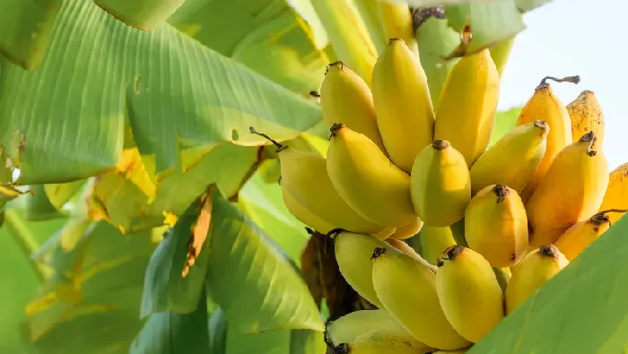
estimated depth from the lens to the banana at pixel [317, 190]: 0.613 m
